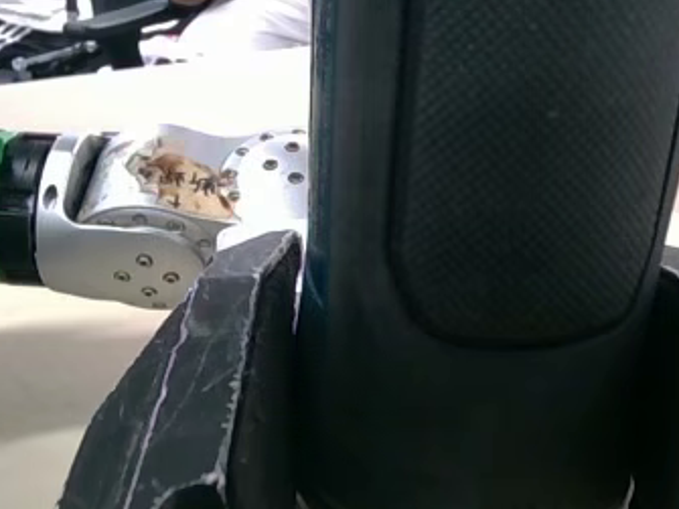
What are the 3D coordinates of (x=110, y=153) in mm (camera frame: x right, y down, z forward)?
(-80, -36, 284)

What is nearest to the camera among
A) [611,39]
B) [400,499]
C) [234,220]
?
[611,39]

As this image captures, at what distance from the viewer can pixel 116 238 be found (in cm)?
27.4

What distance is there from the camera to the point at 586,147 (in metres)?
0.061

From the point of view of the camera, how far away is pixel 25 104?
1.991 ft

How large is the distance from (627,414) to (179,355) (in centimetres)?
4.3

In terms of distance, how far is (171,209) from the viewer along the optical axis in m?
0.275

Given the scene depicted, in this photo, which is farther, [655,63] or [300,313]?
[300,313]

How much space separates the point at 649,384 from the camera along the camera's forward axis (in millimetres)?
80

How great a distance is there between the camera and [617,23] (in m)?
0.057

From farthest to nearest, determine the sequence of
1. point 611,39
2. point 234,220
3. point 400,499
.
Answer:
point 234,220 > point 400,499 > point 611,39

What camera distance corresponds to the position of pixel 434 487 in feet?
0.250

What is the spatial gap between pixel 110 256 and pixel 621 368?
0.227 meters

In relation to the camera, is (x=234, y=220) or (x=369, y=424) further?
(x=234, y=220)

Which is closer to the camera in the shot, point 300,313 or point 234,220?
point 300,313

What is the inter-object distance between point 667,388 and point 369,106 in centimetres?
4.0

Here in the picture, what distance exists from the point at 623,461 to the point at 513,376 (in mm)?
20

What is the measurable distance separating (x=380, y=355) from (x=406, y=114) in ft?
0.073

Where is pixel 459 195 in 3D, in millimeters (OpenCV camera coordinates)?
(10, -5, 62)

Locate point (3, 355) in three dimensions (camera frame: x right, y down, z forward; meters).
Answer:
(-0.136, 0.040, 0.340)

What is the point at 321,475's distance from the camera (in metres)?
0.082

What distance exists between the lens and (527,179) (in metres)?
0.061

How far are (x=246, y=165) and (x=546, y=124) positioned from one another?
0.225 metres
